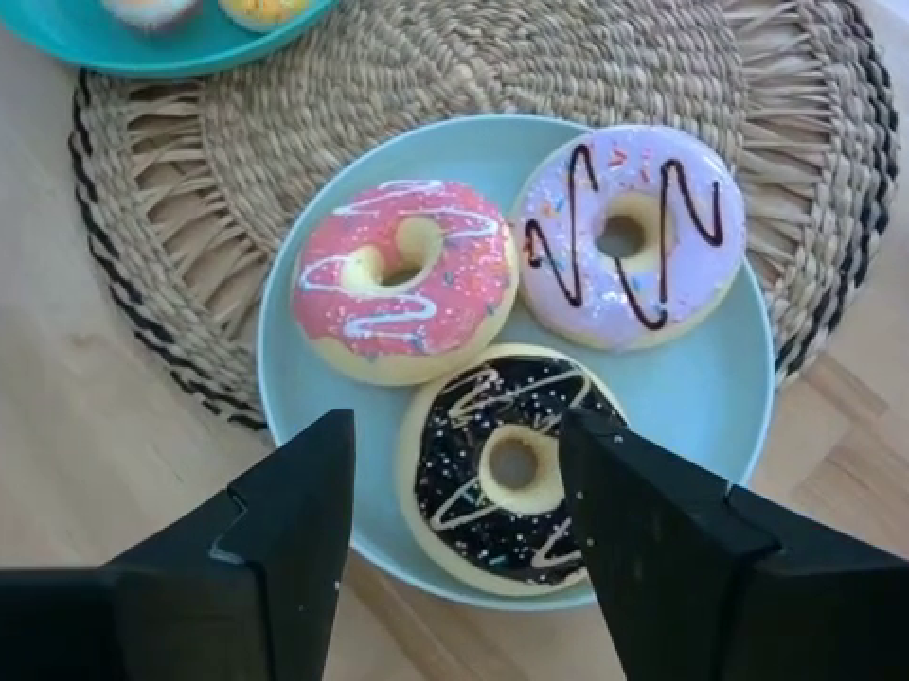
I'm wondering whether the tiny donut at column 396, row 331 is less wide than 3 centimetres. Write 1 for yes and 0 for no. 0
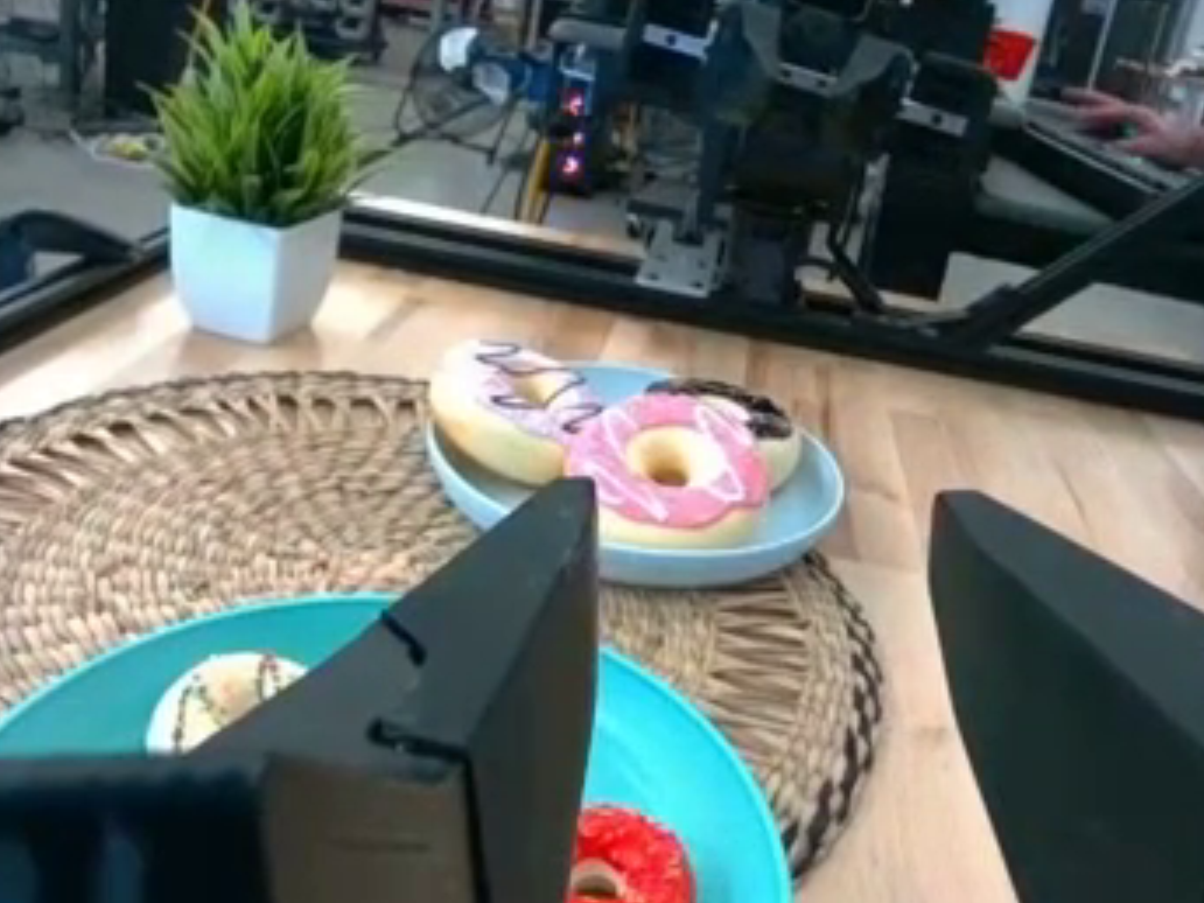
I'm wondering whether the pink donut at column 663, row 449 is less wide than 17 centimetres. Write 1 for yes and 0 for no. 1
